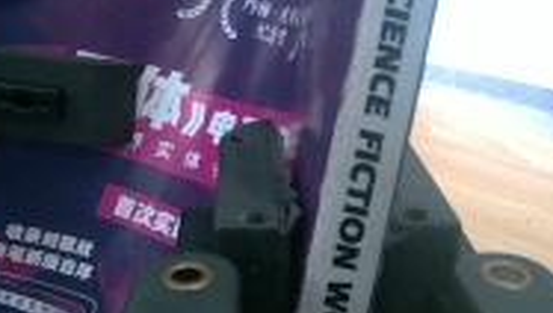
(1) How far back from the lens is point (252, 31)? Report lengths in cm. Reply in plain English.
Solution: Point (252, 31) has a depth from the camera of 18.0 cm.
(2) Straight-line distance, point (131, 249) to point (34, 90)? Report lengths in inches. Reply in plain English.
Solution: Point (34, 90) lies at a distance from point (131, 249) of about 2.0 in.
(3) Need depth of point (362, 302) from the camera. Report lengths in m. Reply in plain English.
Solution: Point (362, 302) appears at a camera distance of 0.071 m.
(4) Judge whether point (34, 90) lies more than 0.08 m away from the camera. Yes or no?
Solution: Yes.
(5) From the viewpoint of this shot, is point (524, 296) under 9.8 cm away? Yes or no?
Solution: Yes.
